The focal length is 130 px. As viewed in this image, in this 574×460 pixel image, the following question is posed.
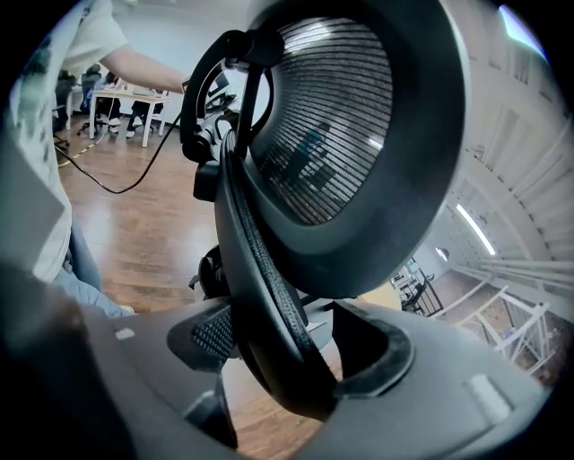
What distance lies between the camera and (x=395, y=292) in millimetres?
1106
